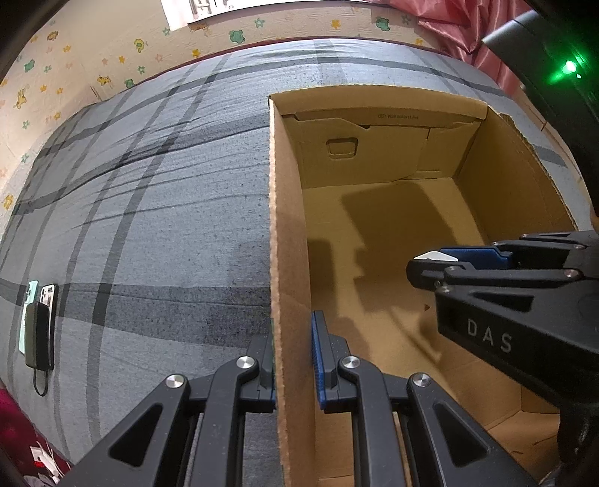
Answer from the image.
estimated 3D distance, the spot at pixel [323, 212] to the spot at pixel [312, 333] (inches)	5.7
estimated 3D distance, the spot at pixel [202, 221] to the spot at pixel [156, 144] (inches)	10.1
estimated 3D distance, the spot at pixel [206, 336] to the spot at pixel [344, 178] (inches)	8.1
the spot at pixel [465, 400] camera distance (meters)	0.132
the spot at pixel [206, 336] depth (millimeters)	184
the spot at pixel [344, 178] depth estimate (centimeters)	22.8
